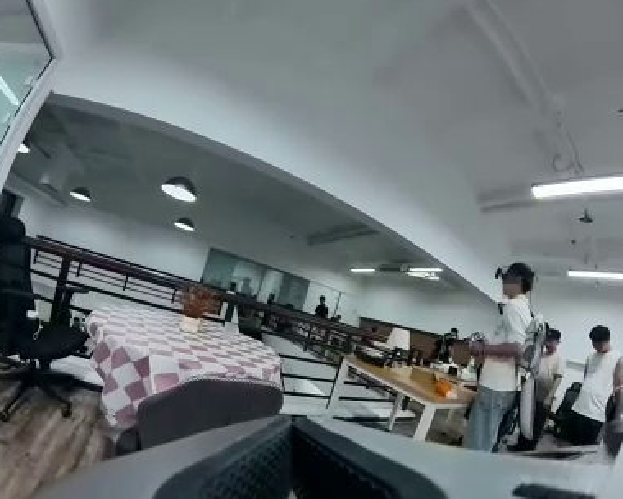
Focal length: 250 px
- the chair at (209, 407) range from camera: 0.5 m
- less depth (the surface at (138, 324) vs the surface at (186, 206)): the surface at (138, 324)
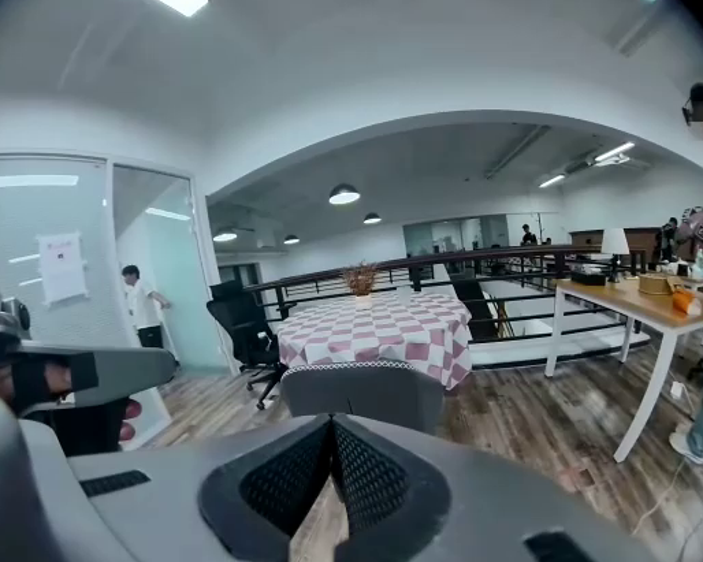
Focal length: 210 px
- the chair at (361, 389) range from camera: 0.4 m
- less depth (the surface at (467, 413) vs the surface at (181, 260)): the surface at (467, 413)
